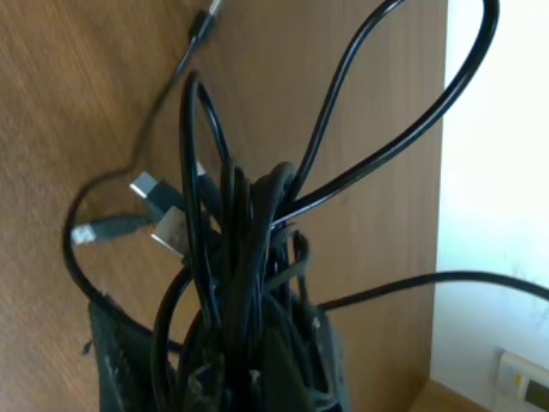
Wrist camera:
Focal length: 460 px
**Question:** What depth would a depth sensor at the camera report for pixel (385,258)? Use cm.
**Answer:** ~67.6 cm

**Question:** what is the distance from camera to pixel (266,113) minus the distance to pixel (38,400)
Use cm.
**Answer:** ~8.3 cm

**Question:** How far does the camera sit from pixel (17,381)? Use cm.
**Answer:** ~28.0 cm

